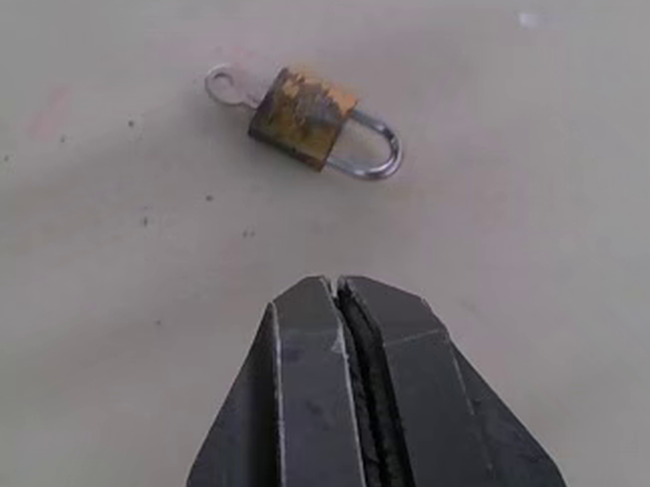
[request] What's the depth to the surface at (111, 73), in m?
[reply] 0.218 metres
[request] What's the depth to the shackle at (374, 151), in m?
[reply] 0.228 metres
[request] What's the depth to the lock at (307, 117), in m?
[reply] 0.220 metres
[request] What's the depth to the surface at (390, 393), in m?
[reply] 0.070 metres
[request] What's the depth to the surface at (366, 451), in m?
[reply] 0.066 metres
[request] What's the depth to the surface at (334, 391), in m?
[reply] 0.069 metres
